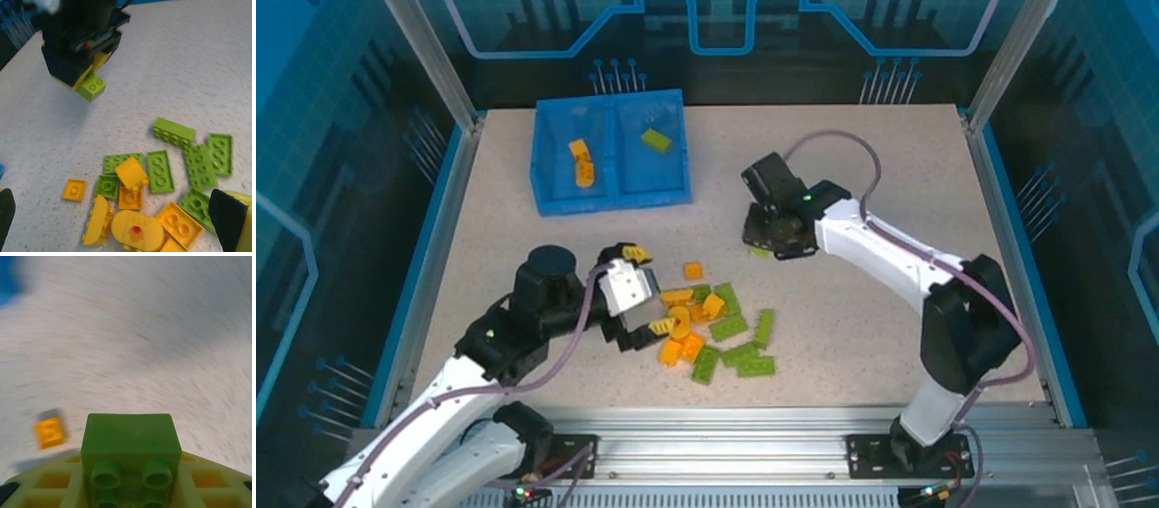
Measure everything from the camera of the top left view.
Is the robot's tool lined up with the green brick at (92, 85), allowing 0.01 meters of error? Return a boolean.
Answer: False
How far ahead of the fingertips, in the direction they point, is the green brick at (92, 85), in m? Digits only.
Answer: 0.206
